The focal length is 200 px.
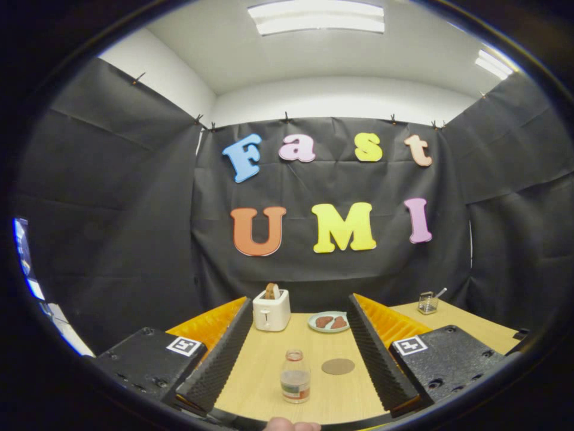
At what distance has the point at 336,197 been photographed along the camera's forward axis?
1.039 metres

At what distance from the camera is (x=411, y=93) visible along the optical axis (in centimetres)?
132.4

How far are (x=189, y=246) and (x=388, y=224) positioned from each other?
111.8cm

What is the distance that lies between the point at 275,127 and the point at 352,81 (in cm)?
116.9

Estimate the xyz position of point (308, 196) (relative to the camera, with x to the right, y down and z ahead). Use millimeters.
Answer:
(117, -117, 1050)

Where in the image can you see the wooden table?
(264, 383)

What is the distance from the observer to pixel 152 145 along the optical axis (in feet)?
2.792

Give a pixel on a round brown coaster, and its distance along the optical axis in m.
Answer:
(338, 366), 0.386 m

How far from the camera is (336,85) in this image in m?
1.462

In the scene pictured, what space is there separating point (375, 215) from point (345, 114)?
3.191 feet

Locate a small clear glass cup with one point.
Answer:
[427, 303]

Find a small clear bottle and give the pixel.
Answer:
(295,377)

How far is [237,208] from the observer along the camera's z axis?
1.076m

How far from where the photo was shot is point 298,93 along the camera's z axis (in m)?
1.494

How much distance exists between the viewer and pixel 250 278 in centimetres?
95.1

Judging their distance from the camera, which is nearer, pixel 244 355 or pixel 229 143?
pixel 244 355

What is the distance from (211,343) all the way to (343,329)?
0.727 metres

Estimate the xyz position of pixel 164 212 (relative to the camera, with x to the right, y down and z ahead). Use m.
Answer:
(-0.661, -0.027, 0.904)

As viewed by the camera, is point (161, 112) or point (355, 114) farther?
point (355, 114)

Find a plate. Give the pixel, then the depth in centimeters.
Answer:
[328, 322], 68.3 centimeters

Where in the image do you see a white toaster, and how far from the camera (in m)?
[271,310], 0.643 m

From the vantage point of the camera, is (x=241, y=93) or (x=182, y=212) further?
(x=241, y=93)

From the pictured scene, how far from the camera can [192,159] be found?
3.715 ft
